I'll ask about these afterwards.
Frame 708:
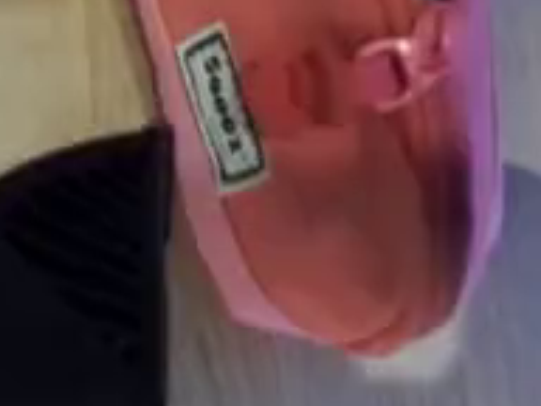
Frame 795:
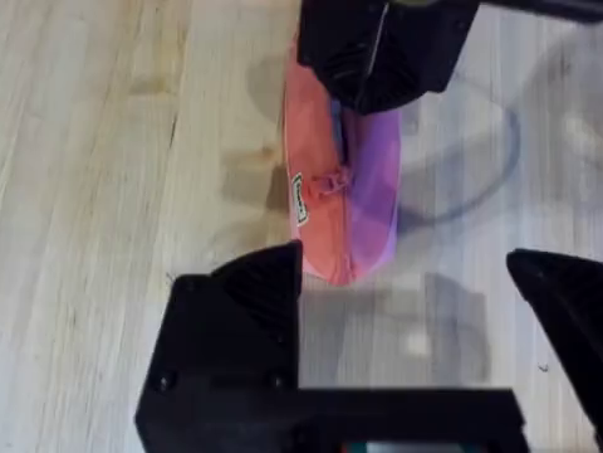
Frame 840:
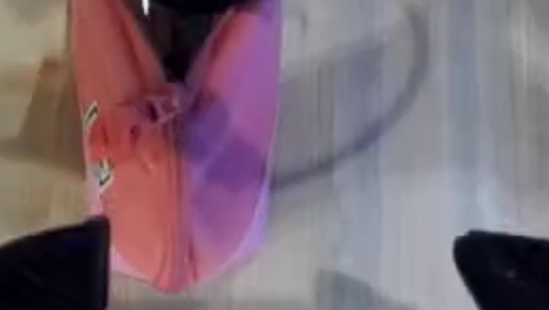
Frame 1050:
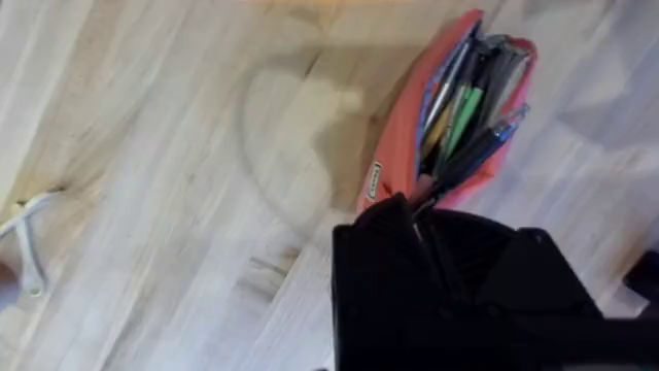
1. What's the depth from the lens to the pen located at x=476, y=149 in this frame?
7.3 inches
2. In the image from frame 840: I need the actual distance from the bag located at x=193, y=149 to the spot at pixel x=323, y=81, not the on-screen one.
5.2 inches
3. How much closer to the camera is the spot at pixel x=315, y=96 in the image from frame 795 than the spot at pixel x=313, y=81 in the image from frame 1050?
2.9 inches
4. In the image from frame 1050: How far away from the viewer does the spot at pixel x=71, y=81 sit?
15.8 inches
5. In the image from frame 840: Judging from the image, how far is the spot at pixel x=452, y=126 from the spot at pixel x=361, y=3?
3.1 inches
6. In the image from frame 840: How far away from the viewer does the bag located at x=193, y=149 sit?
11.3 inches
